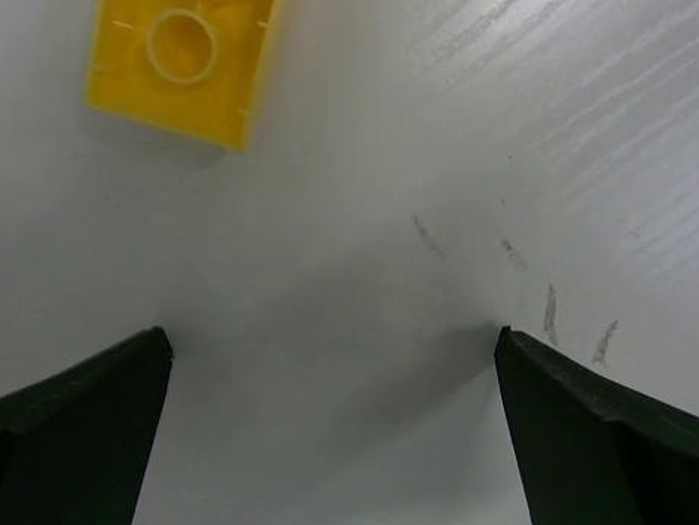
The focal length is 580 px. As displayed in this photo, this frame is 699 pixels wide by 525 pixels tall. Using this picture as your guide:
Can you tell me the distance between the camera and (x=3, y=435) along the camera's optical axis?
0.274 ft

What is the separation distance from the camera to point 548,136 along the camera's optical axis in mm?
132

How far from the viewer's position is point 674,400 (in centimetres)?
15.5

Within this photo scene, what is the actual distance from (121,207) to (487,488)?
0.124 m

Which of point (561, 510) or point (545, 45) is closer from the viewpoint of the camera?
point (561, 510)

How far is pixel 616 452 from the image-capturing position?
0.267 feet

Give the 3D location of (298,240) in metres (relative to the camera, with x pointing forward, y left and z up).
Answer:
(0.140, 0.012, 0.005)

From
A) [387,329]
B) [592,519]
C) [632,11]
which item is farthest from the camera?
[387,329]

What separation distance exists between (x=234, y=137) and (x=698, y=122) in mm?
103

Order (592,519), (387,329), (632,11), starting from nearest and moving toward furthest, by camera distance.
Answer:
1. (592,519)
2. (632,11)
3. (387,329)

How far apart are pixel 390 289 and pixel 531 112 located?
0.052 metres

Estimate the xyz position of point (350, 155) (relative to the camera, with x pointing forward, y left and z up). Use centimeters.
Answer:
(13.3, 0.0, 2.4)

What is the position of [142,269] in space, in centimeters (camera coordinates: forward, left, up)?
(14.3, 5.1, -0.2)

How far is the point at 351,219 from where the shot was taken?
0.453ft

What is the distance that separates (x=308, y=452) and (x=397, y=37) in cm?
10.9

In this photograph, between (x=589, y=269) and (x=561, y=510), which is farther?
(x=589, y=269)

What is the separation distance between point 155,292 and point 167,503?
66mm

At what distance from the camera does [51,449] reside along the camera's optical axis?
0.310 ft

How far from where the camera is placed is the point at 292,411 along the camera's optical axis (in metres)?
0.156

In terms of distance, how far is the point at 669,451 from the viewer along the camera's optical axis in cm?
7.0

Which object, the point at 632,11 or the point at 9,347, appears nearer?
the point at 632,11

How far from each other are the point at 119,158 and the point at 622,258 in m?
0.122

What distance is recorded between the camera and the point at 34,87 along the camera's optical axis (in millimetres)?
128
